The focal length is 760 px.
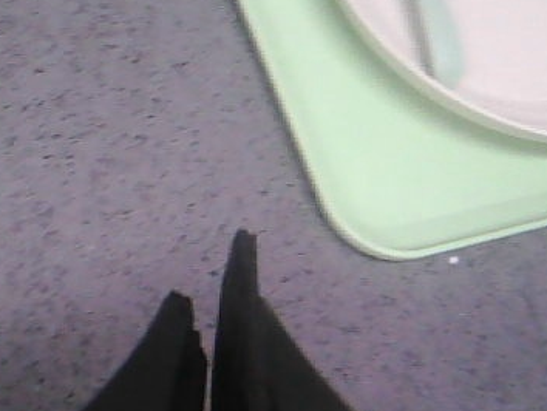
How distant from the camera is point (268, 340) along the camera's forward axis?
101 mm

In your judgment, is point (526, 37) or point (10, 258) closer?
point (10, 258)

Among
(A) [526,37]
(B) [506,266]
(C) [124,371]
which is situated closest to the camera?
(C) [124,371]

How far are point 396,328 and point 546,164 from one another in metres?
0.12

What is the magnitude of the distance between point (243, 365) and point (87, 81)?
26.2 cm

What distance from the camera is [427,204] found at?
0.35 metres

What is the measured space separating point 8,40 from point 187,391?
275 mm

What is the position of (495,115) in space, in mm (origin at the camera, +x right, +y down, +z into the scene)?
(100, -41, 350)

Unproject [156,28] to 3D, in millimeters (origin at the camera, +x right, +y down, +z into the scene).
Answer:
(-56, -85, 358)

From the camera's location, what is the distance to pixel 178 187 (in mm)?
327

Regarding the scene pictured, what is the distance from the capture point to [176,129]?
1.111ft

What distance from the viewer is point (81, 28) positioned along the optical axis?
34.6 cm

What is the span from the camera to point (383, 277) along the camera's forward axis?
33.7 centimetres

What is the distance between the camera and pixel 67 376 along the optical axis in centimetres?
28.3

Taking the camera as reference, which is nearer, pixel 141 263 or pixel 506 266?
pixel 141 263

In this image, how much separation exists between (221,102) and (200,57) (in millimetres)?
26

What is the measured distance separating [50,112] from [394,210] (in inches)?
6.31

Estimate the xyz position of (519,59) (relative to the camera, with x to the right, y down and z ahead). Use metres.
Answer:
(0.128, -0.077, 0.405)

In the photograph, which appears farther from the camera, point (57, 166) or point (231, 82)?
point (231, 82)

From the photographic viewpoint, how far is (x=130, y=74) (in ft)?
1.13

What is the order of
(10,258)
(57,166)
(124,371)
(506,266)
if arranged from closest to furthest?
(124,371) → (10,258) → (57,166) → (506,266)

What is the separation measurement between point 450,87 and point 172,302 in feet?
0.93

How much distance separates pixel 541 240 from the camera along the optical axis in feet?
1.21
